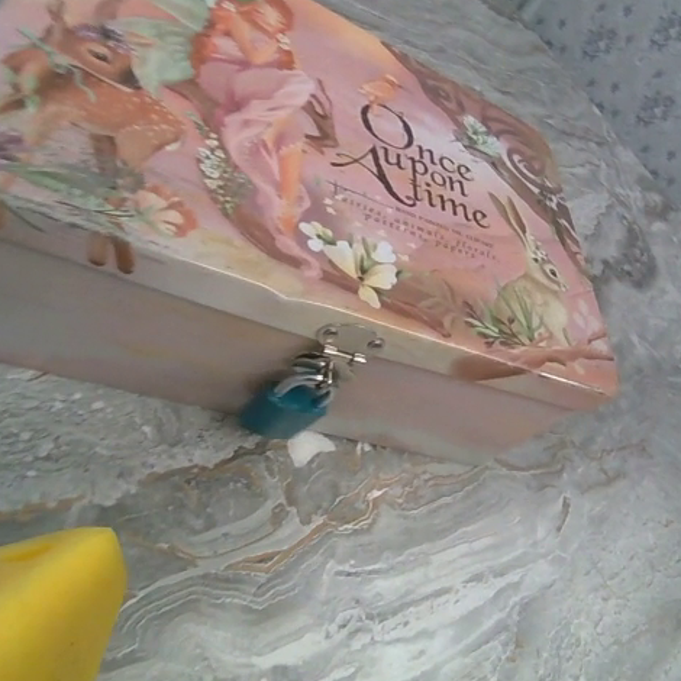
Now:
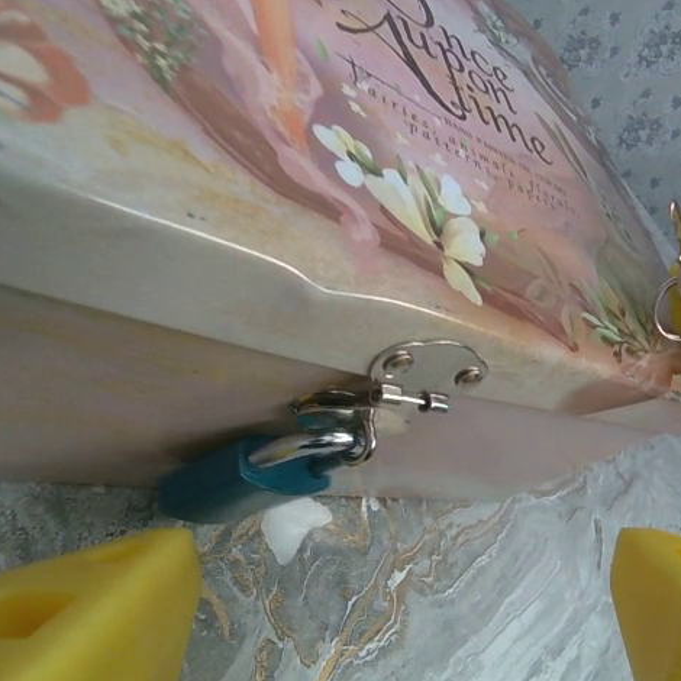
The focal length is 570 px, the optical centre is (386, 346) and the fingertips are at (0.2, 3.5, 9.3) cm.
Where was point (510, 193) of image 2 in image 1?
[434, 249]
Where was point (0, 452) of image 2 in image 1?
[152, 374]
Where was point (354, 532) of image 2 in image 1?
[348, 460]
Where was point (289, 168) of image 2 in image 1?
[280, 245]
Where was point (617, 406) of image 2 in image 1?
[498, 377]
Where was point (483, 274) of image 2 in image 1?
[388, 293]
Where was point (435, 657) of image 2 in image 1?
[394, 546]
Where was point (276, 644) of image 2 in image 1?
[285, 507]
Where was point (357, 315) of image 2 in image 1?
[303, 309]
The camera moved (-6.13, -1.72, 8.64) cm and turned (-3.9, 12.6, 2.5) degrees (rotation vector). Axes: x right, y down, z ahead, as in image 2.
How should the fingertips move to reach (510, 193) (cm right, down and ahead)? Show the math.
Same point in image 1: (434, 249)
Lens distortion: small
Corrected for the turn = (434, 249) rotated by (3.9, -12.6, -2.5) degrees = (303, 208)
Disparity in x = 303 − 510 = -207 px
Pixels from centre = 303 − 386 = -83 px
Depth = (focal length × move right − pixels from centre × move ahead) / disparity = (570 × (-6.13) − (-83) × 8.64) / (-207) = (-3494.1 − (-717.12)) / (-207) = -2776.98 / (-207) = 13.4 cm
Right of the camera = (x − centre x) × depth / focal length = (510 − 386) × 13.4 / 570 = 2.9 cm
Down from the camera = (y − centre y) × depth / focal length = (193 − 346) × 13.4 / 570 = -3.6 cm
Offset = (right, down, depth) − fingertips = (2.9, -3.6, 13.4) − (0.2, 3.5, 9.3) = (2.7, -7.1, 4.1) cm
Is that point where the fingertips would close? no
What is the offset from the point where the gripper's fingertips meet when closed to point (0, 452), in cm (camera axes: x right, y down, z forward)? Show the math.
Same point in image 1: (152, 374)
Lens distortion: small
Corrected for the turn = (152, 374) rotated by (3.9, -12.6, -2.5) degrees = (-10, 351)
Disparity in y = 351 − 452 = -101 px
Pixels from centre = 351 − 346 = 5 px
Depth = (focal length × move down − pixels from centre × move ahead) / disparity = (570 × (-1.72) − 5 × 8.64) / (-101) = (-980.4 − 43.2) / (-101) = -1023.6 / (-101) = 10.1 cm
Right of the camera = (x − centre x) × depth / focal length = (0 − 386) × 10.1 / 570 = -6.8 cm
Down from the camera = (y − centre y) × depth / focal length = (452 − 346) × 10.1 / 570 = 1.9 cm
Offset = (right, down, depth) − fingertips = (-6.8, 1.9, 10.1) − (0.2, 3.5, 9.3) = (-7.0, -1.6, 0.8) cm
Is that point where the fingertips would close? no
